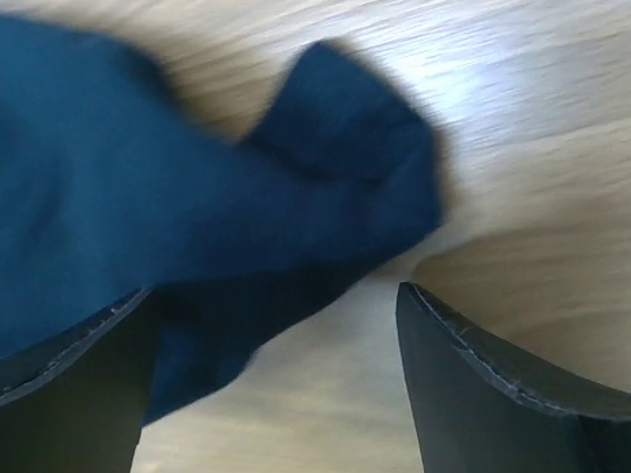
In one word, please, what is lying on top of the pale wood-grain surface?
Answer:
Fabric
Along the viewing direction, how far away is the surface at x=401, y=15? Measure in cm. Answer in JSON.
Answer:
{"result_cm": 13.4}
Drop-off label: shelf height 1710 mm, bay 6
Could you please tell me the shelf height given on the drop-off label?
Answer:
1710 mm
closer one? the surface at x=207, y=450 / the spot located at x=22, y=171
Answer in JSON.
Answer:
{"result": "spot located at x=22, y=171"}
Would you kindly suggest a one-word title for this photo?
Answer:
Grasping
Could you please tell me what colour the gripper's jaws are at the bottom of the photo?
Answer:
The gripper's jaws are dark grey or black.
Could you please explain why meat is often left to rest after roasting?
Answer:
Resting lets the juices settle back through the meat, so it stays moist when carved.
